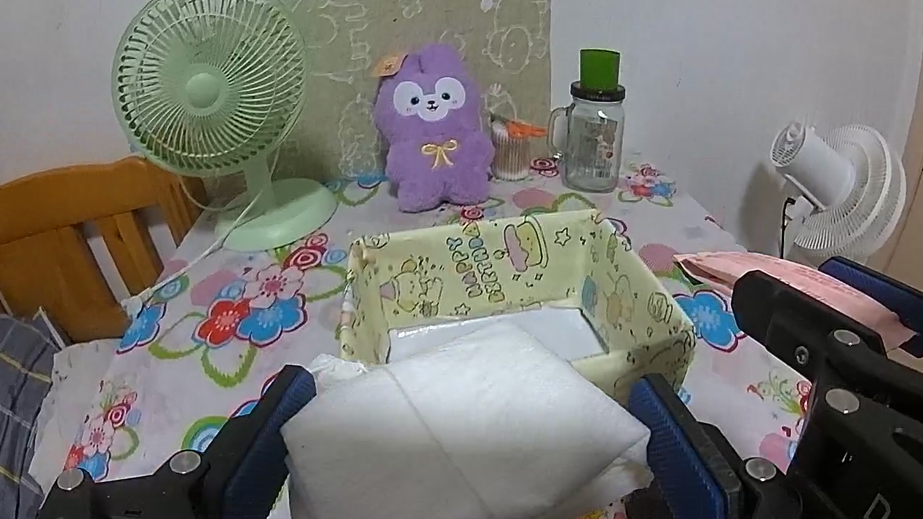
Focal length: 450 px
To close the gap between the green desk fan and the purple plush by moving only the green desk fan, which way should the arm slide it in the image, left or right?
Right
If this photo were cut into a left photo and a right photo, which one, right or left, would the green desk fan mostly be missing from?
Right
